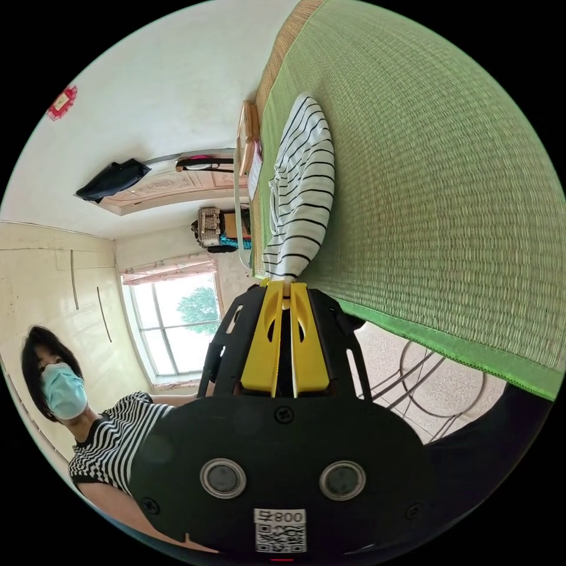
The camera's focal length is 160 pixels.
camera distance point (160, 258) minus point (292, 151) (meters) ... 2.701
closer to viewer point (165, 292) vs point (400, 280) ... point (400, 280)
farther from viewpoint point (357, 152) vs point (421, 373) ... point (421, 373)
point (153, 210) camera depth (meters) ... 2.045
